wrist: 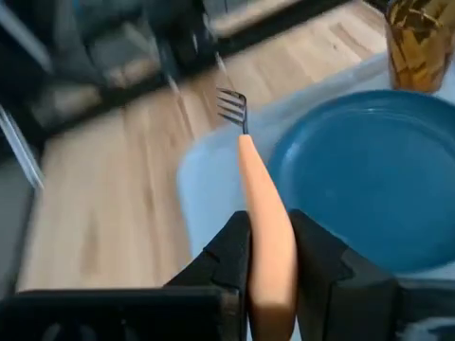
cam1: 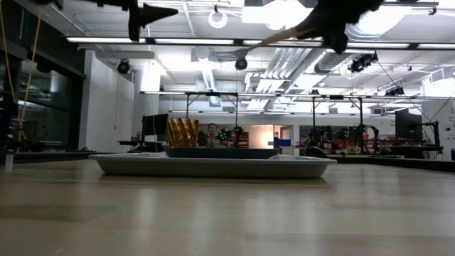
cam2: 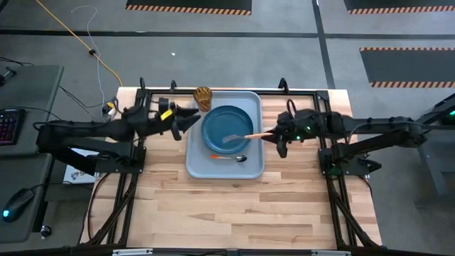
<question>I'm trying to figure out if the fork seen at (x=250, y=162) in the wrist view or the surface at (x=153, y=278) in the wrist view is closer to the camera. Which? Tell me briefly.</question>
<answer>The fork seen at (x=250, y=162) in the wrist view is closest.</answer>
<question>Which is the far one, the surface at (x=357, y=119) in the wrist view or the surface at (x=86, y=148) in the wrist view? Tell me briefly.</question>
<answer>The surface at (x=86, y=148) in the wrist view is more distant.</answer>
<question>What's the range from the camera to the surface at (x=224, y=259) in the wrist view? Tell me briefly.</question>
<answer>I'd say 2.7 in.</answer>
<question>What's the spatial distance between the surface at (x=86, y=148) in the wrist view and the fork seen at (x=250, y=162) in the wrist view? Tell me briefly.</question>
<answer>~22.5 in</answer>
